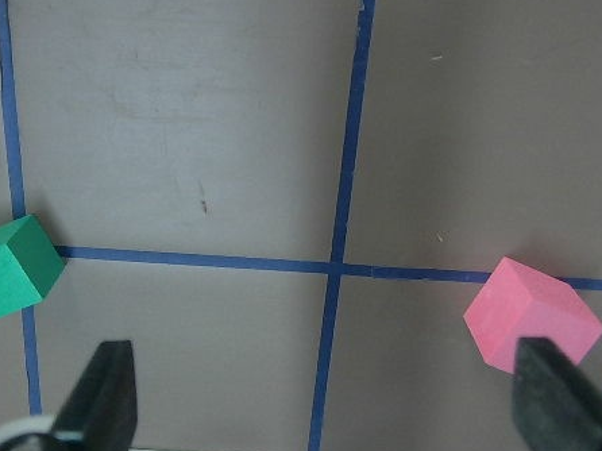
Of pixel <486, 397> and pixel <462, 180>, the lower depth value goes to pixel <462, 180>.
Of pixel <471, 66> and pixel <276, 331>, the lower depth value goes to pixel <471, 66>.
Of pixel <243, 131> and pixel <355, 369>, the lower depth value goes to pixel <243, 131>.
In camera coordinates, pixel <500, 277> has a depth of forty-eight centimetres.
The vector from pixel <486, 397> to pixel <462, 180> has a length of twenty centimetres.
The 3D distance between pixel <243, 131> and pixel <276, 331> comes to seventeen centimetres.
